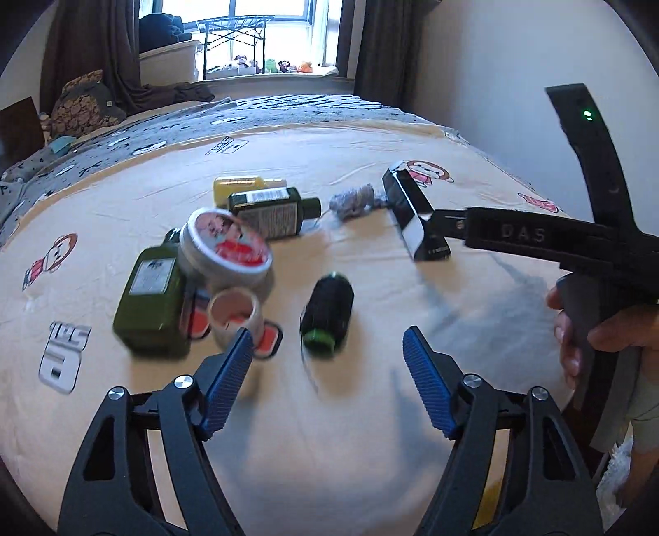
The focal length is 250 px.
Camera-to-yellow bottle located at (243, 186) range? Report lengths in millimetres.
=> 247
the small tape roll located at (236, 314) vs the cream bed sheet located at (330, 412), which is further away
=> small tape roll
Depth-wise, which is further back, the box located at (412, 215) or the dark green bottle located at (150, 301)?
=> box
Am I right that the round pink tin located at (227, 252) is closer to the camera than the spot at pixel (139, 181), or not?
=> yes
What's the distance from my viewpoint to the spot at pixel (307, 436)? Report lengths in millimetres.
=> 109
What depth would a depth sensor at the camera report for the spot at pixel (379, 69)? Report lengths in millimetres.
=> 1265
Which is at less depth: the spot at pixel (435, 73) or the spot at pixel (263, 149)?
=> spot at pixel (263, 149)
